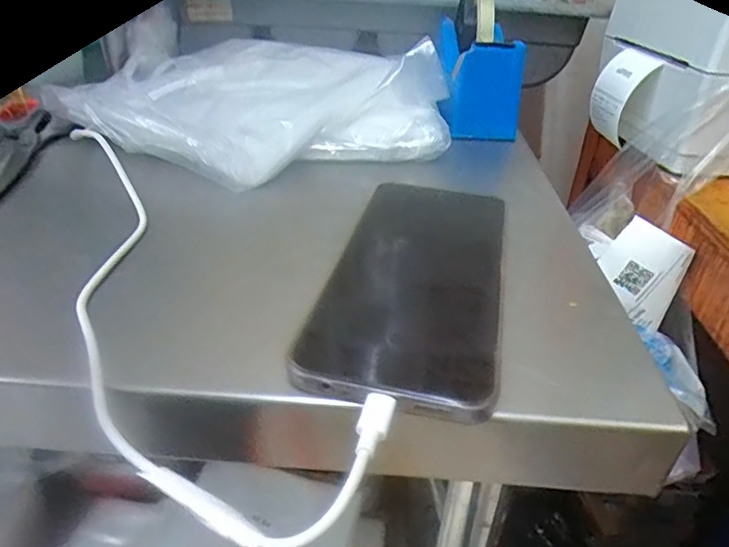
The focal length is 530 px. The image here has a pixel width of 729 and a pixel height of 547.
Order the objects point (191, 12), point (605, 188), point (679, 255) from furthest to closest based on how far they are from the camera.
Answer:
1. point (191, 12)
2. point (605, 188)
3. point (679, 255)

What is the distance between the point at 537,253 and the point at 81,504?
796 mm

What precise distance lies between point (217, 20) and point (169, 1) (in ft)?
0.388

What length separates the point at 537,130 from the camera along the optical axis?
92.8 cm

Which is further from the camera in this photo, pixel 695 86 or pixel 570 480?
pixel 695 86

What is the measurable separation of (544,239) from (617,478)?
13.4 centimetres

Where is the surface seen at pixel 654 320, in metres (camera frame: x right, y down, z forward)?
(0.222, 0.036, 0.403)

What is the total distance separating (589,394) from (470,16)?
0.399 meters

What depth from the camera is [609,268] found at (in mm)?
386

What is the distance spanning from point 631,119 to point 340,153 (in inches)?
10.90

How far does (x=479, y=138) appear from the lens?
453 mm

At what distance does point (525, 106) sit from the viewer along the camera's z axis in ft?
2.928

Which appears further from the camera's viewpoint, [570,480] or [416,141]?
[416,141]

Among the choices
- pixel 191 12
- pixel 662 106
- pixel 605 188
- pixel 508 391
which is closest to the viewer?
pixel 508 391

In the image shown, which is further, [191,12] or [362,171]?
[191,12]

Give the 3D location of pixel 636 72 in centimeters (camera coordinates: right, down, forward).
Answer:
(23.5, -17.3, 45.5)

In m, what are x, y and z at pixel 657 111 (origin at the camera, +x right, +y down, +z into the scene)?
(0.248, -0.136, 0.446)

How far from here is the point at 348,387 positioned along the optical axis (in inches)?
7.66

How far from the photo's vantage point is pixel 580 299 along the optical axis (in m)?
0.255

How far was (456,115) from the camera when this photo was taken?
446mm

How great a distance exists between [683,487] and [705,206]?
0.600 m

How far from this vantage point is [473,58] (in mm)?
428

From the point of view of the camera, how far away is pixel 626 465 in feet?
0.677
